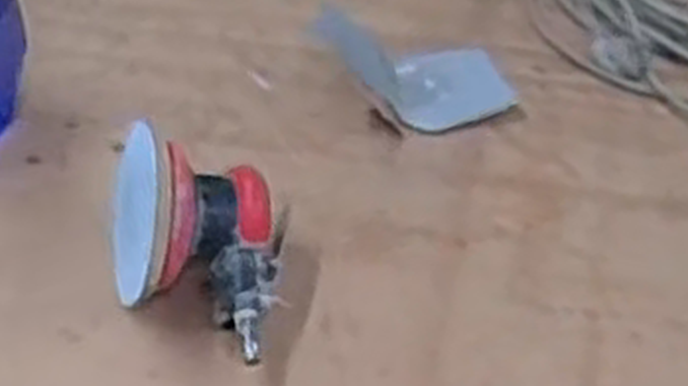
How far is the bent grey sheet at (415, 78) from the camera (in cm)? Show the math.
Opposite edges: (318, 37), (516, 94)
Actual span ≈ 15.8 cm
Span in the image = √((516 − 318)² + (94 − 37)²) = 206 px
Focal length ≈ 1250 px
Distance = focal length × actual span / span in the image = 1250 × 15.8 / 206 = 95.9 cm
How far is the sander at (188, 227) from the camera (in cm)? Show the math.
Opposite edges: (134, 122), (253, 364)
Actual span ≈ 16.6 cm
Span in the image = √((253 − 134)² + (364 − 122)²) = 270 px
Distance = focal length × actual span / span in the image = 1250 × 16.6 / 270 = 76.9 cm
